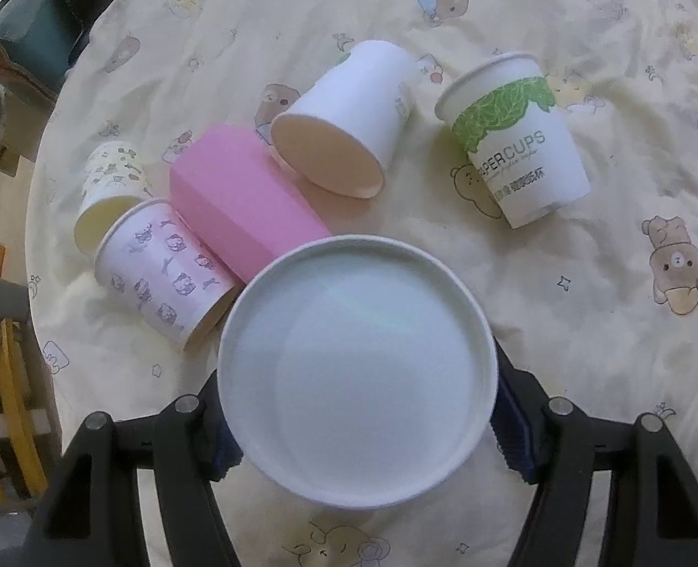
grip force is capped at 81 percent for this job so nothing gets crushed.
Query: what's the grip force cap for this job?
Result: 81 percent
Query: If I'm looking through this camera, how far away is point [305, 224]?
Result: 16.7cm.
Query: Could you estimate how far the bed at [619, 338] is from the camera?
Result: 15.7cm.
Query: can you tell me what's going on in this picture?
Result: a black gripper is holding a round white object over a cream cloth with cartoon bears on it, with several paper cups and a pink object scattered around.
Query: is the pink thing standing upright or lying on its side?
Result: it's lying on its side.
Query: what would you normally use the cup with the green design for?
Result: it's normally used for holding a drink.
